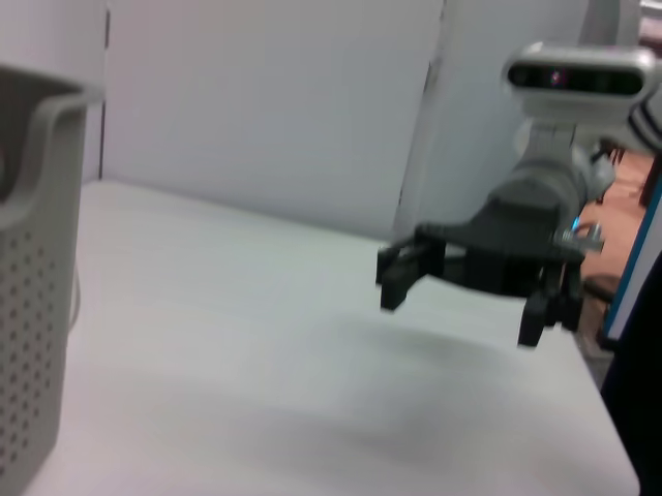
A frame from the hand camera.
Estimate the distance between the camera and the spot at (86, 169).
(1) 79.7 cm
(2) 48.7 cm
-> (1) 79.7 cm
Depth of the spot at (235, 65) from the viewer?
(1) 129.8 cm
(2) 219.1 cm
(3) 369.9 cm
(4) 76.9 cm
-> (4) 76.9 cm
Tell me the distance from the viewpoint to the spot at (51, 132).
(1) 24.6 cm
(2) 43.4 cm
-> (1) 24.6 cm
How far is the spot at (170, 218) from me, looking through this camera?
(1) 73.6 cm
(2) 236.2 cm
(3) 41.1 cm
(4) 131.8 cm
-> (1) 73.6 cm
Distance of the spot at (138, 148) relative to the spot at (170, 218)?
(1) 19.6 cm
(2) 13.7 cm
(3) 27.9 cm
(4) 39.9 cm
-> (2) 13.7 cm
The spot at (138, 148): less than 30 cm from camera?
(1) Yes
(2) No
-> (2) No
